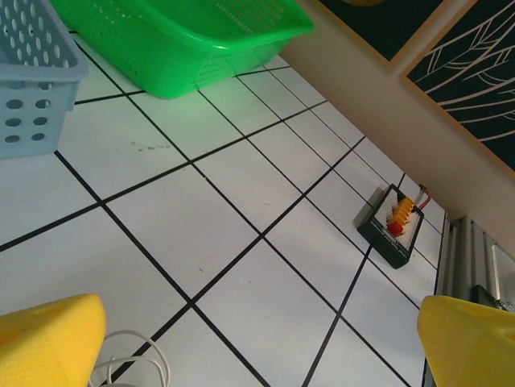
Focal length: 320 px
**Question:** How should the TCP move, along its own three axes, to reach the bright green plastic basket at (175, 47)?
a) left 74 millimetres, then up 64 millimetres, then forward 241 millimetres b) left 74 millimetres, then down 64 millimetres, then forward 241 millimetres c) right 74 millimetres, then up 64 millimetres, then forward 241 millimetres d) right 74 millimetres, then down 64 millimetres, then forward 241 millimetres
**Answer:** a

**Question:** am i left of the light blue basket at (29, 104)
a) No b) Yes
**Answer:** a

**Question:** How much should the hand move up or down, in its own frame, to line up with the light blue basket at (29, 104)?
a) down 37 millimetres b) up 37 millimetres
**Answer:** b

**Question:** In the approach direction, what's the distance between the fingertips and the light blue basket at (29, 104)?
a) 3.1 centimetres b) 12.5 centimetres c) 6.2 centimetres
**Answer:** b

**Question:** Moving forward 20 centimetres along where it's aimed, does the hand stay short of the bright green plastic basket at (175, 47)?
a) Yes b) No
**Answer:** a

